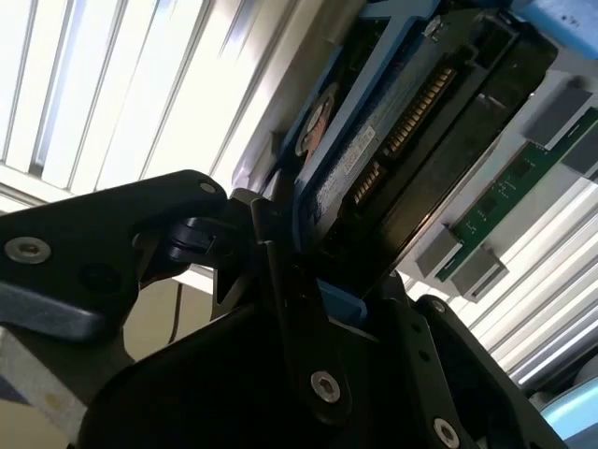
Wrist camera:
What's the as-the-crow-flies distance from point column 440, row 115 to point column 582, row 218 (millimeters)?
249
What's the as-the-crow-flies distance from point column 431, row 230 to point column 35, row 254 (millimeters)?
241
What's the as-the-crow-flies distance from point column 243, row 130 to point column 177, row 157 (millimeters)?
48
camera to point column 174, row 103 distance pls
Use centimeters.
22.5
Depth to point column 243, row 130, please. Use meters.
0.233
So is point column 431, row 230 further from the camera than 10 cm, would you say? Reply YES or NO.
YES.
